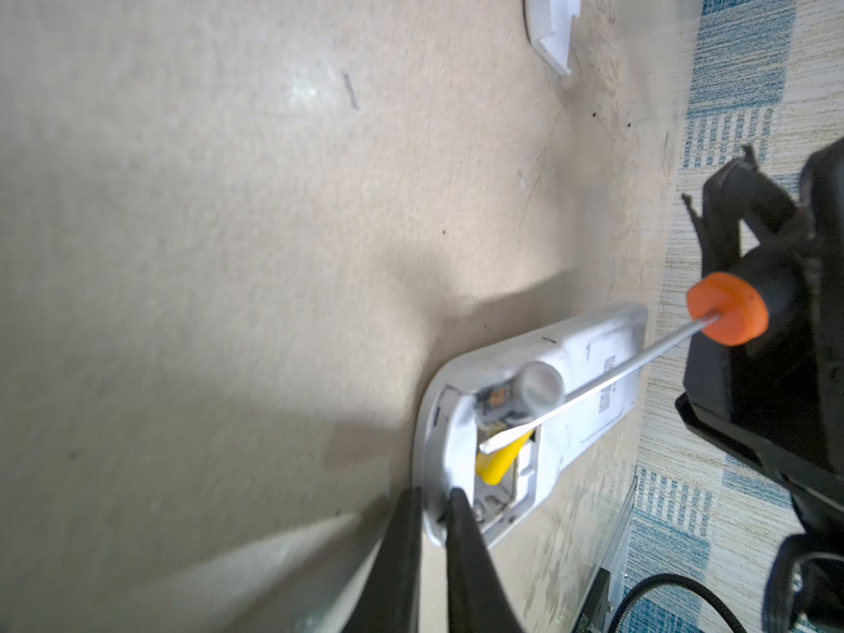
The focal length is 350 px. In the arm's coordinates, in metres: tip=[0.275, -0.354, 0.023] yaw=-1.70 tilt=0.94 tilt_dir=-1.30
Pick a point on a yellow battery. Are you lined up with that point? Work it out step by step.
Yellow battery: pixel (496, 468)
Spot straight below the gripper: (404, 496)
Gap right in the image ≈ 0.018 m
Gap up in the image ≈ 0.007 m
Image right, in the arm's axes = (cos(yaw), sin(yaw)) = (cos(-1.70), sin(-1.70)) = (-0.129, -0.992)
Image up, in the arm's axes = (-sin(yaw), cos(yaw)) = (0.992, -0.129)
Move = gap right · image right + gap up · image up = 0.018 · (-0.129, -0.992) + 0.007 · (0.992, -0.129) = (0.005, -0.019) m
Target = tip + move = (0.275, -0.354) + (0.005, -0.019) = (0.280, -0.373) m
Distance to move = √(0.005² + (-0.019)²) = 0.01965 m
Lined up (within 0.02 m)? 0.01965 < 0.02, so yes
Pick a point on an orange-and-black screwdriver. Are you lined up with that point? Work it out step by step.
Orange-and-black screwdriver: pixel (728, 315)
Spot straight below the gripper: (404, 496)
Gap right in the image ≈ 0.059 m
Gap up in the image ≈ 0.047 m
Image right, in the arm's axes = (cos(yaw), sin(yaw)) = (cos(-1.70), sin(-1.70)) = (-0.129, -0.992)
Image up, in the arm's axes = (-sin(yaw), cos(yaw)) = (0.992, -0.129)
Move = gap right · image right + gap up · image up = 0.059 · (-0.129, -0.992) + 0.047 · (0.992, -0.129) = (0.039, -0.065) m
Target = tip + move = (0.275, -0.354) + (0.039, -0.065) = (0.314, -0.419) m
Distance to move = √(0.039² + (-0.065)²) = 0.076 m
Lined up (within 0.02 m)? 0.076 ≥ 0.02, so no
